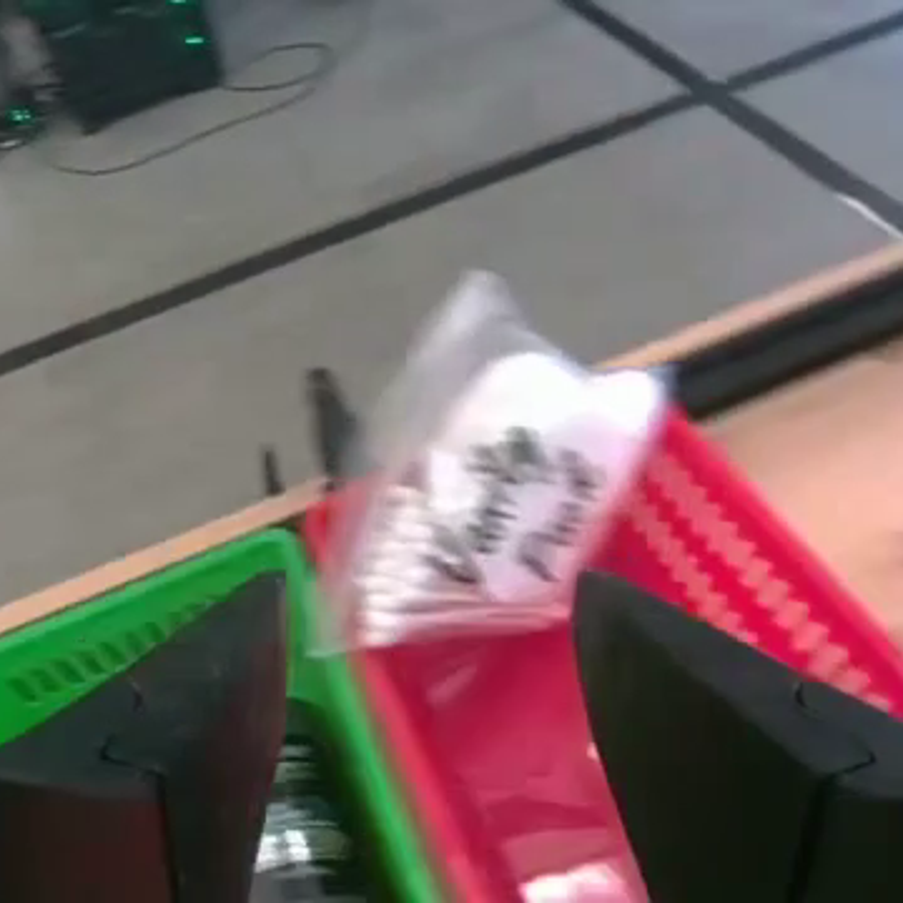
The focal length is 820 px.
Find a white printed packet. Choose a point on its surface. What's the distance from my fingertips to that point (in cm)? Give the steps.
Where the fingertips would meet: pixel (446, 601), depth: about 11.0 cm
White printed packet: pixel (507, 435), depth: about 19.6 cm
Forward = object depth - fingertip depth = 19.6 - 11.0 = 8.6 cm
Right of the fingertips: about 2.3 cm
Down from the fingertips: about -2.5 cm
Distance = sqrt(forward^2 + right^2 + down^2) = sqrt(8.6^2 + 2.3^2 + (-2.5)^2) = 9.2 cm
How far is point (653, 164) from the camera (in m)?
1.844
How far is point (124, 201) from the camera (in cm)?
222.8
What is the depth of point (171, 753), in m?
0.059
